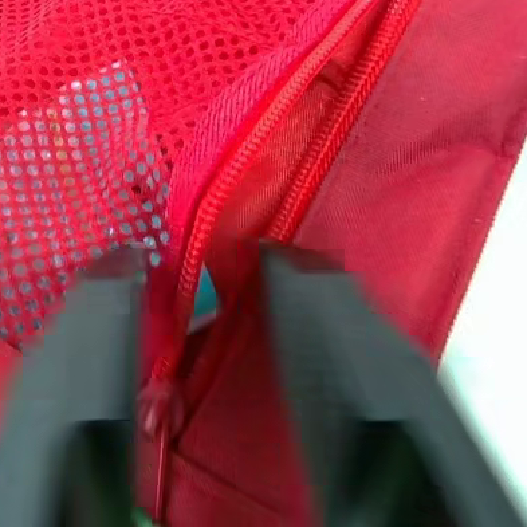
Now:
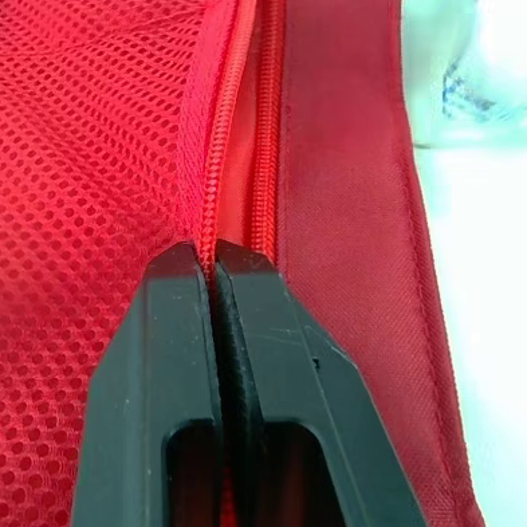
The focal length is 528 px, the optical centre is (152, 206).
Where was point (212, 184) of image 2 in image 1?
moved
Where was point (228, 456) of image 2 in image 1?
on the gripper
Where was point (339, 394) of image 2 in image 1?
on the gripper
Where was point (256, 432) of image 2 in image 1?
on the gripper
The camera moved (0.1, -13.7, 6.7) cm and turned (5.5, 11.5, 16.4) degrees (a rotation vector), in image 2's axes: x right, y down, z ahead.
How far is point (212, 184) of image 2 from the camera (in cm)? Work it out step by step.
Same point in image 1: it moved, so can't triangulate
Estimated depth ≈ 9.8 cm
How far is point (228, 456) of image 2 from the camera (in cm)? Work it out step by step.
Same point in image 1: it moves with the camera, so can't triangulate
Estimated depth ≈ 6.5 cm
